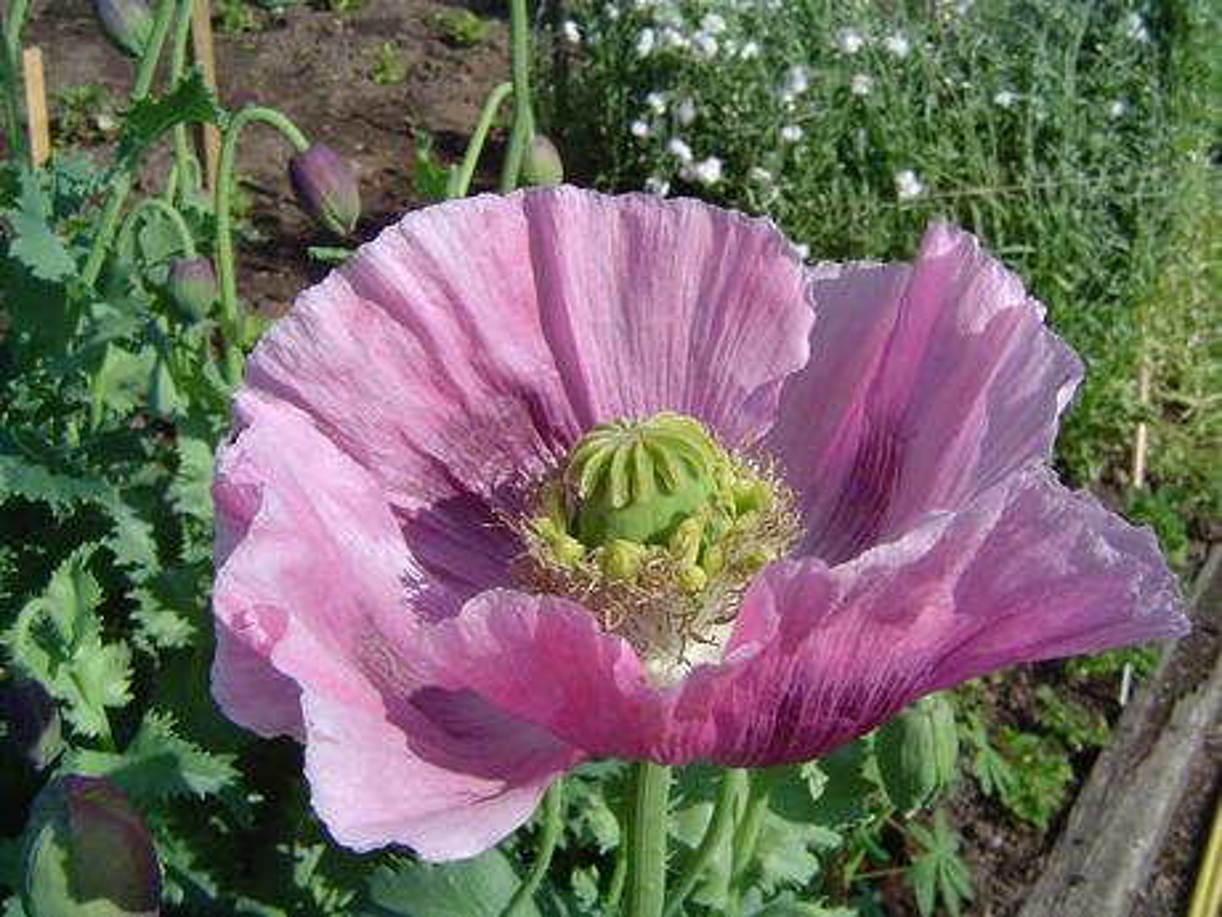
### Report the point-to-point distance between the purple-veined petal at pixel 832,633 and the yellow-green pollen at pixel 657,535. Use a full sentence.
The direct distance between the purple-veined petal at pixel 832,633 and the yellow-green pollen at pixel 657,535 works out to 4.9 centimeters.

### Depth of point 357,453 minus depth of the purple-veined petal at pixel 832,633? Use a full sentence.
Along the viewing axis, point 357,453 lies beyond the purple-veined petal at pixel 832,633 by 5.8 centimeters.

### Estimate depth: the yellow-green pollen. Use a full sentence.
Along the camera's viewing axis, the yellow-green pollen is 35.8 centimeters out.

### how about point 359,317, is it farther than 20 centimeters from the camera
yes

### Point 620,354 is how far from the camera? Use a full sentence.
By my estimate, point 620,354 is 38.2 centimeters from the camera.

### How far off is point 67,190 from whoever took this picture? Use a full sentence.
Seen from the camera, point 67,190 lies at a depth of 52.1 centimeters.

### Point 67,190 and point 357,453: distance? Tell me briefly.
The straight-line distance between point 67,190 and point 357,453 is 17.0 centimeters.

